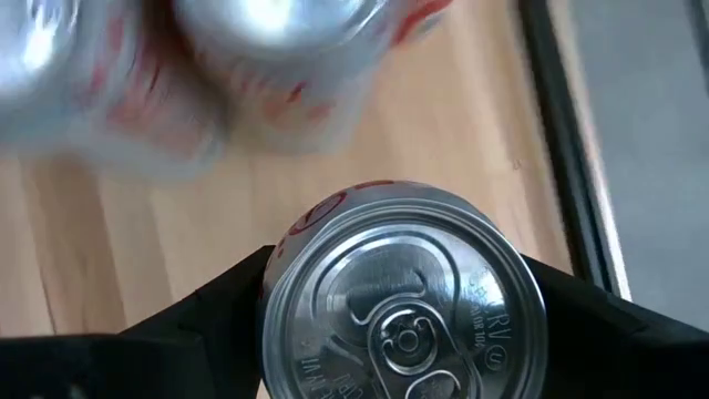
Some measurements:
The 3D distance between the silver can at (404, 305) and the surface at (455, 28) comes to 256mm.
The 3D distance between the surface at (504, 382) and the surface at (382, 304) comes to 32mm.
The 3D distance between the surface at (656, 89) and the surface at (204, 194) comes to 1481mm.
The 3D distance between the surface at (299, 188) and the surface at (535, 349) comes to 160mm.
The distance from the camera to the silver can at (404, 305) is 76mm.
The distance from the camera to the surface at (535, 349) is 76mm.
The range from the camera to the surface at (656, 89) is 1172mm.
